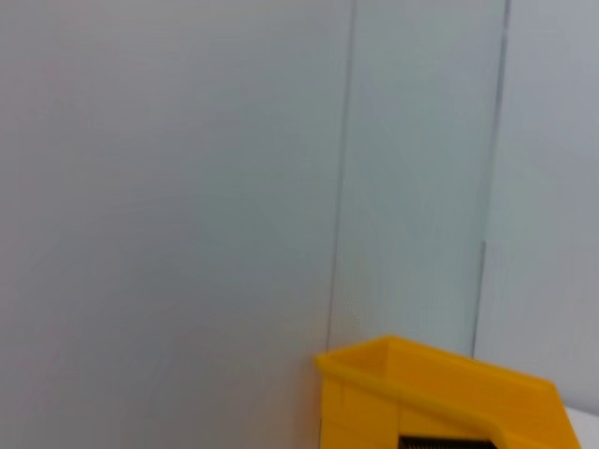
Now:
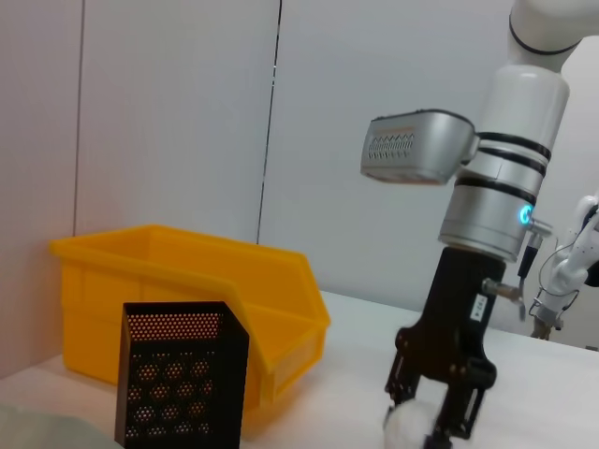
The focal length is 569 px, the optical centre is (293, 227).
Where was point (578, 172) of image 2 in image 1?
out of view
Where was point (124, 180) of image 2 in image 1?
[367, 294]
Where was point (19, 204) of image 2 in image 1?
[292, 323]
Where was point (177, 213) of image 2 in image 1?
[406, 320]
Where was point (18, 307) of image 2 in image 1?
[285, 413]
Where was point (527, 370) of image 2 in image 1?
out of view
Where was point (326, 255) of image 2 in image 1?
[552, 364]
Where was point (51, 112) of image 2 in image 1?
[318, 243]
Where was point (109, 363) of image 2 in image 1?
out of view
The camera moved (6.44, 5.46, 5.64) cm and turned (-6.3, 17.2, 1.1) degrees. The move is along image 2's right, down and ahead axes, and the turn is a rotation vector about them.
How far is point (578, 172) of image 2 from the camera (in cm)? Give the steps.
Match in image 1: out of view, so can't triangulate
Depth ≈ 237.8 cm
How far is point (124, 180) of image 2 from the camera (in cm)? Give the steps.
Match in image 1: (367, 294)
Lens distortion: small
Corrected for the turn = (367, 294) rotated by (6.3, -17.2, -1.1) degrees = (195, 231)
Shift in x = 195 − 124 = 71 px
Pixels from centre = 195 − 293 = -98 px
Depth = (focal length × move right − pixels from centre × move ahead) ÷ shift = (569 × 6.44 − (-98) × 5.64) ÷ 71 = (3664.36 − (-552.72)) ÷ 71 = 4217.08 ÷ 71 = 59.4 cm
